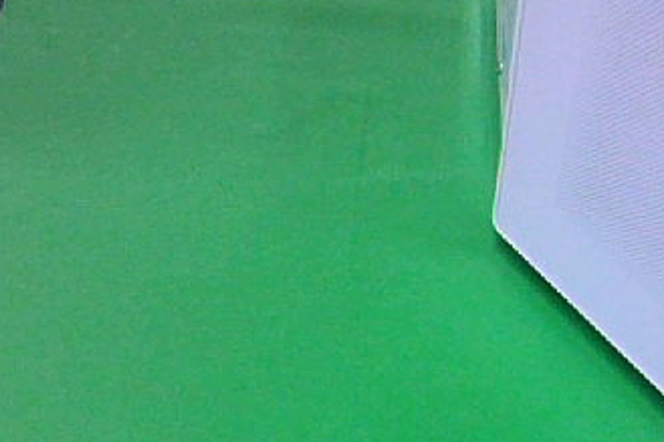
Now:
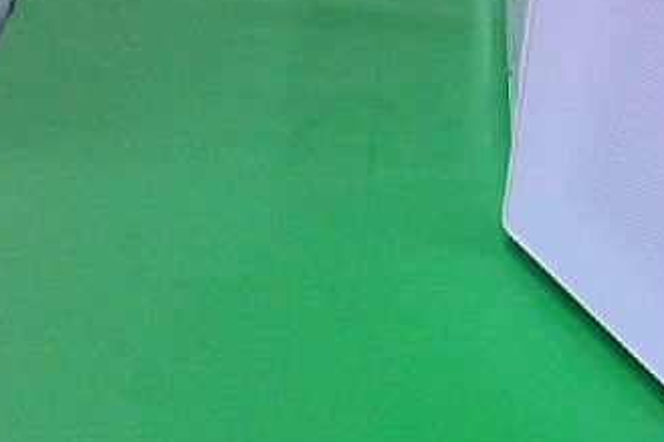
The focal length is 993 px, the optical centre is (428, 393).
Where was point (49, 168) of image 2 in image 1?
[38, 166]
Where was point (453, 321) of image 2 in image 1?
[443, 321]
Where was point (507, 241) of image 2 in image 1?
[497, 240]
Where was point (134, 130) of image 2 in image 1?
[123, 128]
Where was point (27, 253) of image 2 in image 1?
[16, 252]
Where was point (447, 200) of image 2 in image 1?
[437, 199]
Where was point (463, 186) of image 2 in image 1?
[454, 185]
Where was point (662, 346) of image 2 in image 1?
[653, 345]
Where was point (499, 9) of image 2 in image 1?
[490, 7]
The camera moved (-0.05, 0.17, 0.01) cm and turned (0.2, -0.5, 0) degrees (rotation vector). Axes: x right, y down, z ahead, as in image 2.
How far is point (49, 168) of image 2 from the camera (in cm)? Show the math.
Match in image 1: (38, 166)
Lens distortion: small
Without the rotation = (38, 166) rotated by (-0.2, 0.5, 0) degrees = (48, 170)
Parallax in y = 170 - 168 = 2 px, too small to triangulate
Estimated depth: about 59.9 cm
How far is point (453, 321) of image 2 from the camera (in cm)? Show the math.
Match in image 1: (443, 321)
Lens distortion: small
Without the rotation = (443, 321) rotated by (-0.2, 0.5, 0) degrees = (452, 324)
Parallax in y = 324 - 321 = 3 px, too small to triangulate
Estimated depth: about 52.1 cm
